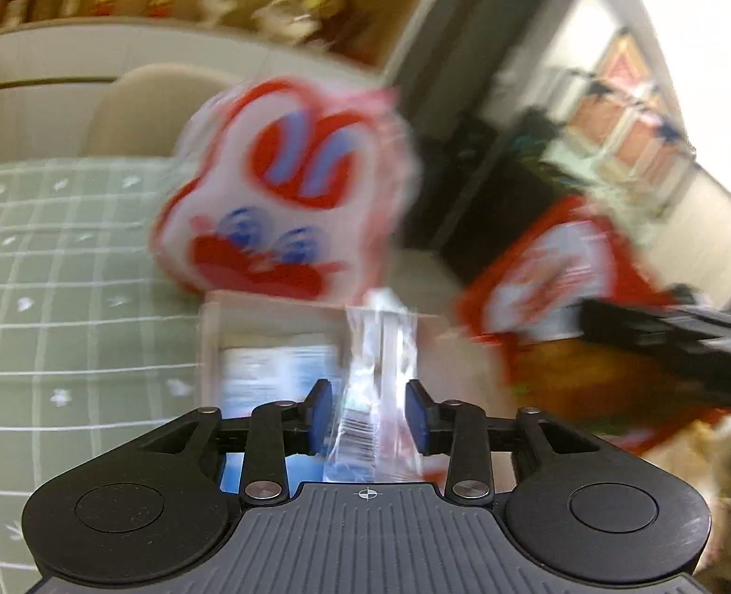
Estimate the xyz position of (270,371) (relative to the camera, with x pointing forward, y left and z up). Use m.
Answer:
(0.238, 0.067, -0.052)

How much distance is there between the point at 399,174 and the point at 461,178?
6.683 ft

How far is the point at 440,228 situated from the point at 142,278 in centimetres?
223.9

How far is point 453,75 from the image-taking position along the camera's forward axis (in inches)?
97.88

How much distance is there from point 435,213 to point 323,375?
2144 millimetres

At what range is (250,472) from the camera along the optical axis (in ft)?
0.210

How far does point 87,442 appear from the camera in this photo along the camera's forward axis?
0.167 meters

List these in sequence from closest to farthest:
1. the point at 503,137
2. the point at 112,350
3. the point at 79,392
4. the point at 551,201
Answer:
the point at 79,392 → the point at 112,350 → the point at 551,201 → the point at 503,137

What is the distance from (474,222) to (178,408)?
2.204 metres

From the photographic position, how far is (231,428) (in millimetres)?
86

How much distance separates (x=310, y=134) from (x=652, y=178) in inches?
113.54

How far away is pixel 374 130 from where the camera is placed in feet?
0.805

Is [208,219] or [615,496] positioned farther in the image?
[208,219]

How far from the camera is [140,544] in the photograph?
0.124 ft

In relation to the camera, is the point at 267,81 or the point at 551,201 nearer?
the point at 267,81

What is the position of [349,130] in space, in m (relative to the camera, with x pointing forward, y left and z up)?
(0.240, 0.011, 0.123)

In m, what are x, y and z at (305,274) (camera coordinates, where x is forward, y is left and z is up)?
(0.292, 0.050, 0.019)

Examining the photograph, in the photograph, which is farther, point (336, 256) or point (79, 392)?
point (336, 256)

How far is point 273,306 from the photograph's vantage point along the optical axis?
0.256m

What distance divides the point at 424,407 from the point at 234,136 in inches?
8.73

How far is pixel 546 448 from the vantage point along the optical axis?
0.069 m

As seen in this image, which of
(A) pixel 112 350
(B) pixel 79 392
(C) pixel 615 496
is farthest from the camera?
(A) pixel 112 350

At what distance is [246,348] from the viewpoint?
0.822 feet
